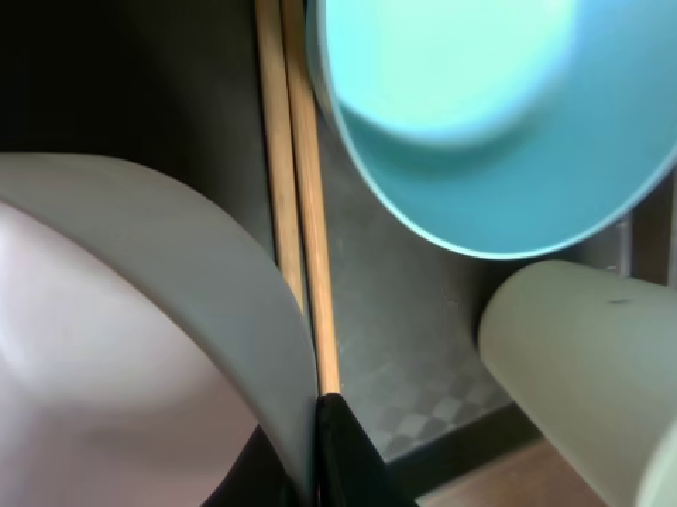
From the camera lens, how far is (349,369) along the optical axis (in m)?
0.183

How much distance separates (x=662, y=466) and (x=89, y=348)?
0.520ft

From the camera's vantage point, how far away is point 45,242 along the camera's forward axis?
0.390 feet

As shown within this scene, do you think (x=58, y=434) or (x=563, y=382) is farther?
(x=563, y=382)

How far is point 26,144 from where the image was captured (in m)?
0.118

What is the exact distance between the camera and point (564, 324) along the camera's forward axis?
0.522 ft

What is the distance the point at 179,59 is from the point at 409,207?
0.251ft

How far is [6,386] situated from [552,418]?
171 millimetres

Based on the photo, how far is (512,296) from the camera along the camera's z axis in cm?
18.6

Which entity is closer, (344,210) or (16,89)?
(16,89)

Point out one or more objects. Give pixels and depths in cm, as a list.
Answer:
- light blue bowl (512,113): 16.6 cm
- wooden chopsticks (294,183): 14.6 cm
- pale green cup (611,380): 13.7 cm

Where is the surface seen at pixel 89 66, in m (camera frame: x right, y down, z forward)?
(-0.067, -0.050, 0.117)

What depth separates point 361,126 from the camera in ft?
0.489

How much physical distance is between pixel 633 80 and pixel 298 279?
4.75 inches

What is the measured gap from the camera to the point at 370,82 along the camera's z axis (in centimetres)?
14.6

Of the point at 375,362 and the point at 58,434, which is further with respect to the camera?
the point at 375,362

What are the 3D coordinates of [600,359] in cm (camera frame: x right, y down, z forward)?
(7.8, 3.2, 14.3)

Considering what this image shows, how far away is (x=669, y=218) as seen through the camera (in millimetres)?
205
